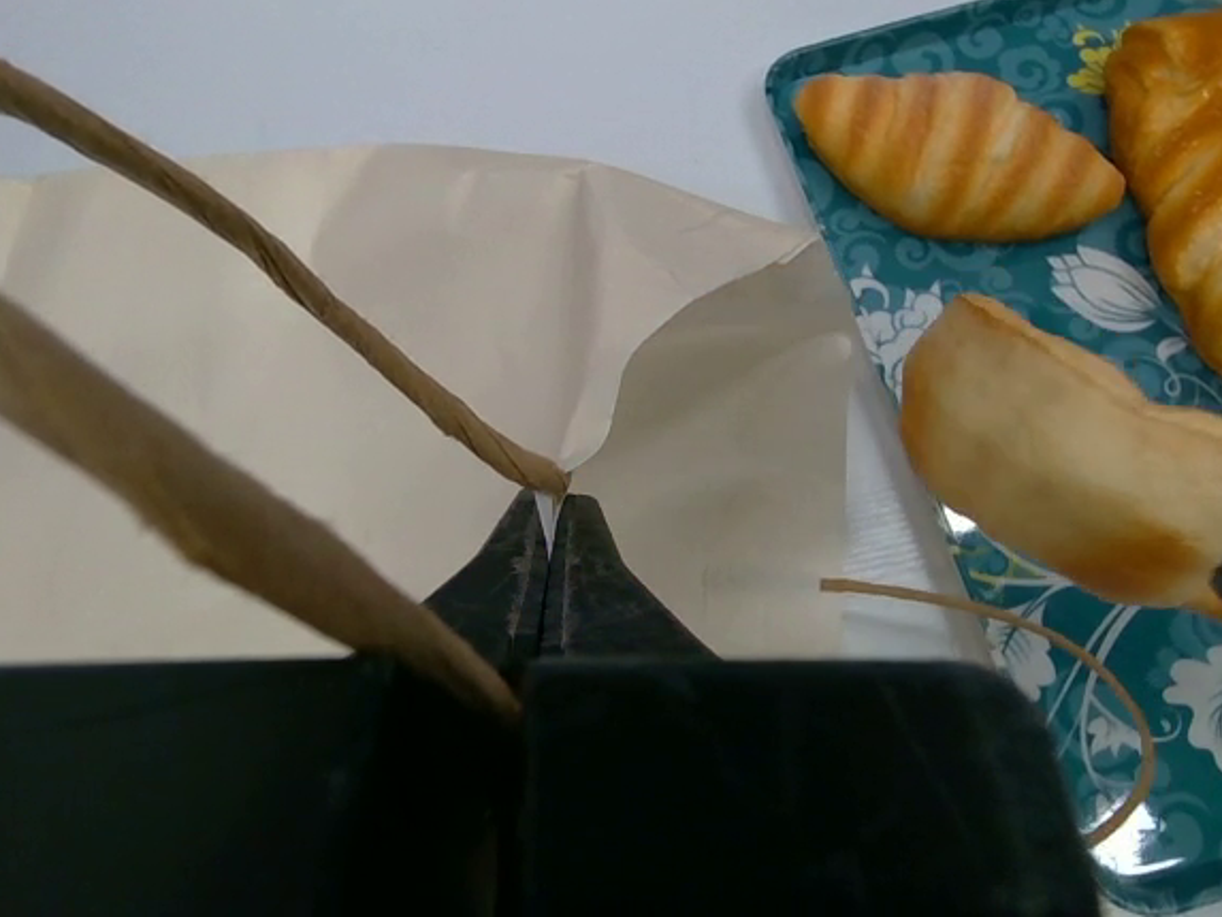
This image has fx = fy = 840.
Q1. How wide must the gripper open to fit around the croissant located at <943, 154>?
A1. The croissant located at <943, 154> is approximately 67 mm in width.

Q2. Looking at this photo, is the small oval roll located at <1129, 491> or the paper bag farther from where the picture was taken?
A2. Of the small oval roll located at <1129, 491> and the paper bag, the more distant from the viewpoint is the paper bag.

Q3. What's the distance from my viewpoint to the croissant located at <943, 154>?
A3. The croissant located at <943, 154> sits 340 mm from the camera.

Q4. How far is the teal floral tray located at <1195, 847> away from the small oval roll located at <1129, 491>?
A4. The real-world distance between the teal floral tray located at <1195, 847> and the small oval roll located at <1129, 491> is approximately 249 mm.

